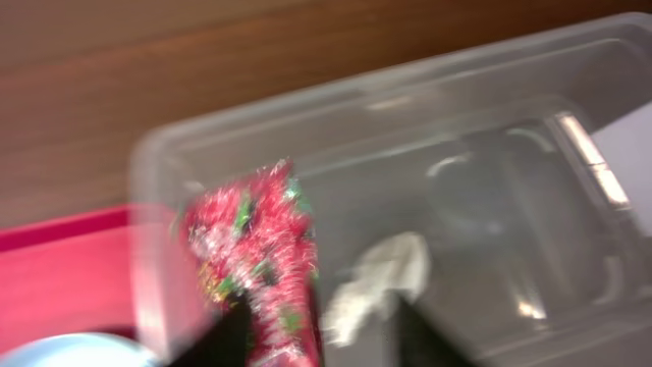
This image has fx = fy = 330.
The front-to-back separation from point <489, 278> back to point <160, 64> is 72 mm.
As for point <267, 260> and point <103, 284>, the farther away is point <103, 284>.
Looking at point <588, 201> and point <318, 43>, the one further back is point <318, 43>.
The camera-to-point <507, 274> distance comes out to 245 mm.
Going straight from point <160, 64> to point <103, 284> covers 203 mm.
